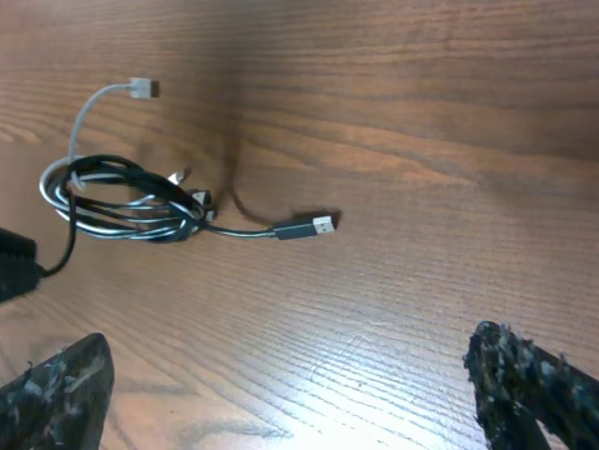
Please give distance of the point at (x=540, y=269) from the point at (x=85, y=45). Give it in cm.
47.5 centimetres.
Tell me whether the point at (x=511, y=86) is closer to the camera than the point at (x=489, y=404). Answer yes or no.
No.
Tell me which of the point at (x=540, y=269) and the point at (x=437, y=91) is more distant from the lens.
The point at (x=437, y=91).
What is the depth value of the point at (x=233, y=219) (cm)?
31.1 centimetres.
Judging by depth only, is the point at (x=85, y=45) nearer to the viewer than the point at (x=85, y=415)? Answer yes or no.
No.
Find the real distance, not the image one, between the point at (x=233, y=219) and the point at (x=489, y=404). Give it in cm.
24.4 centimetres.
